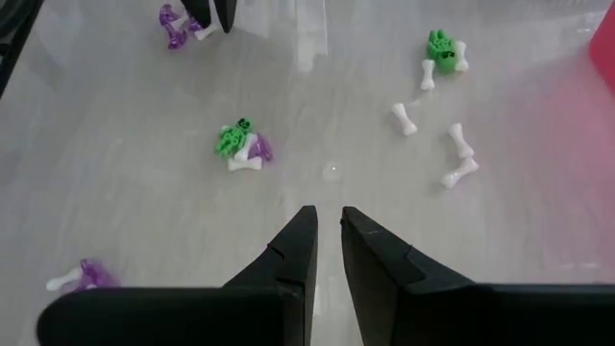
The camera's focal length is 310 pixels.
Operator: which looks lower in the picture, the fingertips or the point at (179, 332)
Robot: In the picture, the point at (179, 332) appears lower than the fingertips.
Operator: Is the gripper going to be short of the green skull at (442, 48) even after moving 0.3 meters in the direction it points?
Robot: No.
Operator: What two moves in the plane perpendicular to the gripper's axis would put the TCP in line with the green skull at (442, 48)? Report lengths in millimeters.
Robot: Shift 86 millimeters to the right and 60 millimeters up.
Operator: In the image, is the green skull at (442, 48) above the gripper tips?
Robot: Yes.
